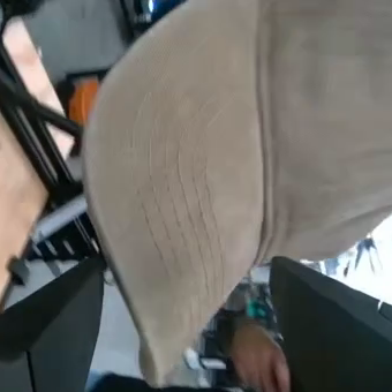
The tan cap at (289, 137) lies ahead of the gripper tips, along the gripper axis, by 8.0 cm.
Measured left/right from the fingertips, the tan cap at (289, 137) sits 5.3 cm right.
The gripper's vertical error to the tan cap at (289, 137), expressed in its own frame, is 2.8 cm up.
